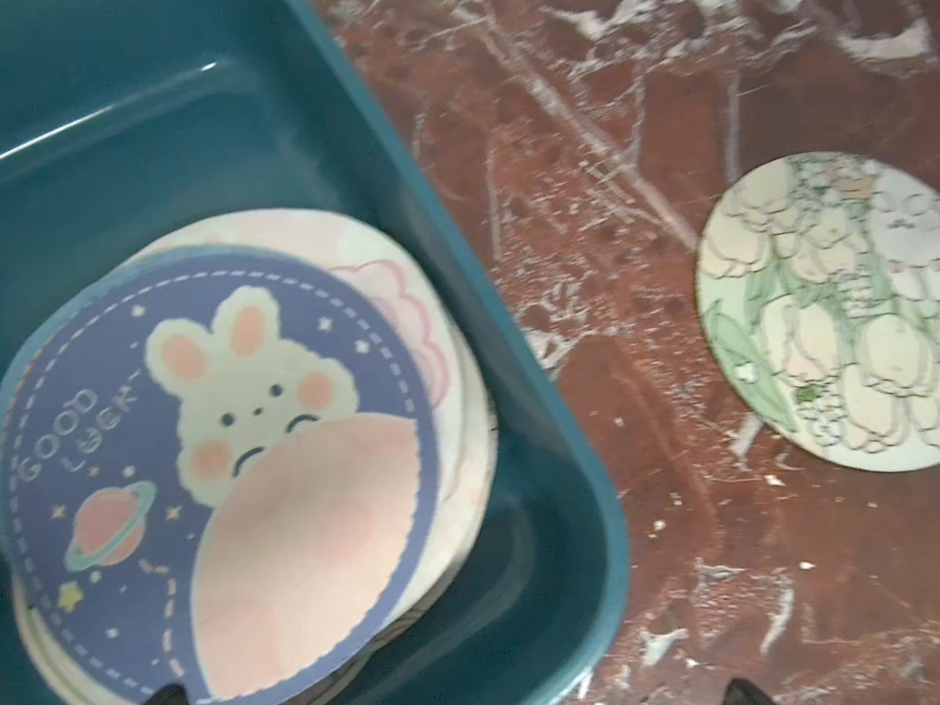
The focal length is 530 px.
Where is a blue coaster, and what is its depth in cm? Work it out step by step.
Position in the image: (214, 457)
Opposite edges: (104, 279), (334, 670)
Span in the image = sqrt((334 - 104)^2 + (670 - 279)^2) = 454 px
True span ≈ 18.5 cm
Distance = focal length * true span / span in the image = 530 * 18.5 / 454 = 21.6 cm
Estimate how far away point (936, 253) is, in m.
0.311
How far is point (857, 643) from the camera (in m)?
0.256
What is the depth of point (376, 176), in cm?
24.0
